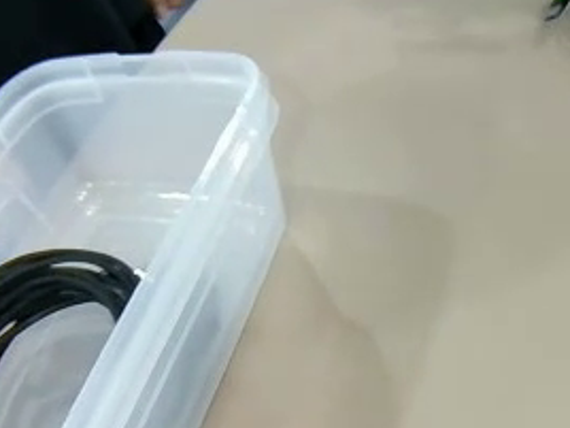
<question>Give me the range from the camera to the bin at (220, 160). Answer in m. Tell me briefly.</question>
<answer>Around 0.385 meters.</answer>
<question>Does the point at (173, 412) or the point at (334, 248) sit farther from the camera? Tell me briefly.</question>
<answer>The point at (334, 248).</answer>
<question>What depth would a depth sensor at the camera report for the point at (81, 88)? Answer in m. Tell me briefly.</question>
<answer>Maybe 0.499 meters.</answer>
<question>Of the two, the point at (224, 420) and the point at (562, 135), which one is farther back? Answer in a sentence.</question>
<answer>It would be the point at (562, 135).</answer>
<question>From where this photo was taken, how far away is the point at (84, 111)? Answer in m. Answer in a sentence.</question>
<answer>The point at (84, 111) sits about 0.512 meters away.</answer>
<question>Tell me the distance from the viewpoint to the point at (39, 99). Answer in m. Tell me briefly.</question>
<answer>Around 0.508 meters.</answer>
